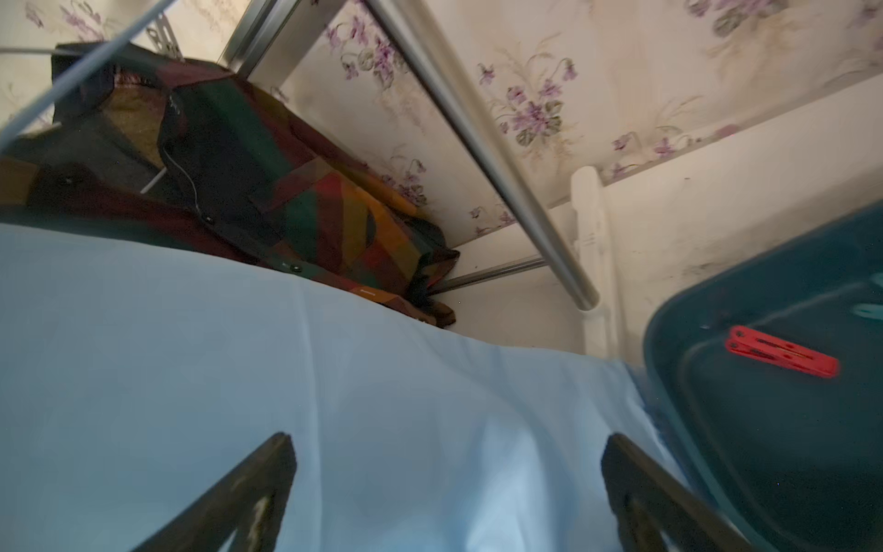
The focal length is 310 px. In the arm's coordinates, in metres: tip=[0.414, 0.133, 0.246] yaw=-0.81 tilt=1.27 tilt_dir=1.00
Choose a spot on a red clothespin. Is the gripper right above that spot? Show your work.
Red clothespin: pixel (749, 343)
Going straight down, the gripper lands at: (633, 522)
Error right in the image ≈ 0.119 m
Error up in the image ≈ 0.093 m
Image right, in the arm's axes = (cos(yaw), sin(yaw)) = (cos(-0.81), sin(-0.81)) = (0.689, -0.724)
Image up, in the arm's axes = (-sin(yaw), cos(yaw)) = (0.724, 0.689)
Move = error right × image right + error up × image up = 0.119 × (0.689, -0.724) + 0.093 × (0.724, 0.689) = (0.149, -0.022) m
Target = tip + move = (0.414, 0.133) + (0.149, -0.022) = (0.563, 0.111) m
Length of the move = √(0.149² + (-0.022)²) = 0.151 m
Lined up (within 0.02 m)? 0.151 ≥ 0.02, so no
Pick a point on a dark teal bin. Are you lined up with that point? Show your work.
Dark teal bin: pixel (780, 434)
Going straight down, the gripper lands at: (633, 522)
Error right in the image ≈ 0.109 m
Error up in the image ≈ 0.042 m
Image right, in the arm's axes = (cos(yaw), sin(yaw)) = (cos(-0.81), sin(-0.81)) = (0.689, -0.724)
Image up, in the arm's axes = (-sin(yaw), cos(yaw)) = (0.724, 0.689)
Move = error right × image right + error up × image up = 0.109 × (0.689, -0.724) + 0.042 × (0.724, 0.689) = (0.106, -0.050) m
Target = tip + move = (0.414, 0.133) + (0.106, -0.050) = (0.520, 0.083) m
Length of the move = √(0.106² + (-0.050)²) = 0.117 m
Lined up (within 0.02 m)? 0.117 ≥ 0.02, so no
